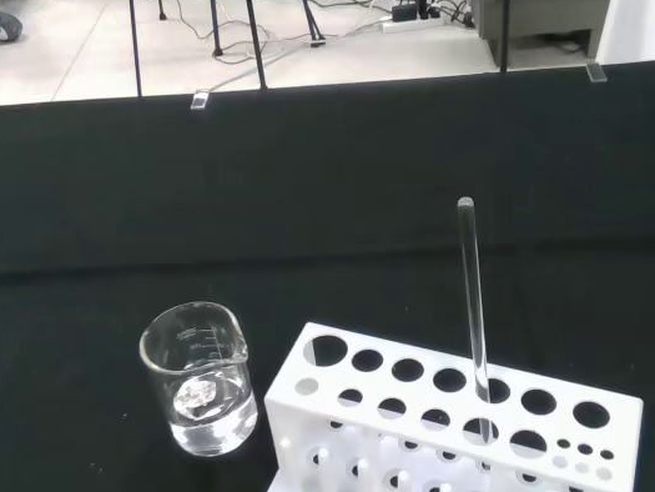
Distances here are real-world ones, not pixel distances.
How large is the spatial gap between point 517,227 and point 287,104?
0.358m

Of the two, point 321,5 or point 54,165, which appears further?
point 321,5

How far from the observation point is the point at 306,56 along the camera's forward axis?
2.749 m

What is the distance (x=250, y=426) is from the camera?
574mm

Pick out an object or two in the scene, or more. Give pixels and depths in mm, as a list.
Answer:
- rack [457,445]: 454 mm

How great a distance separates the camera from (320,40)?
2809 millimetres

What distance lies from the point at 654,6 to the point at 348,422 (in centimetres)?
123.9

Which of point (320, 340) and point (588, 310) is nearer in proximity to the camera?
point (320, 340)

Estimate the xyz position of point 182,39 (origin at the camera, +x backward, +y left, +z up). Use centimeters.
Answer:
(-290.0, 54.1, 77.7)

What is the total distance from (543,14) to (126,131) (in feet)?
6.031

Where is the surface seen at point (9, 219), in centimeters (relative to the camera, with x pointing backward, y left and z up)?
(-82.1, 33.3, 2.8)

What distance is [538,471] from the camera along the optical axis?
17.13 inches

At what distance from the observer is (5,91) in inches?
107.33

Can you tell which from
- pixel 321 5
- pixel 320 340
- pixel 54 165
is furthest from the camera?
pixel 321 5

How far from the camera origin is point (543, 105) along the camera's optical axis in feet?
2.937

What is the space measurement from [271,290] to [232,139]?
270 mm

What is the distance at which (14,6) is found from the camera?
3.295 m

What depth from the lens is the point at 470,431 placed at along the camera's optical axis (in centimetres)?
47.3
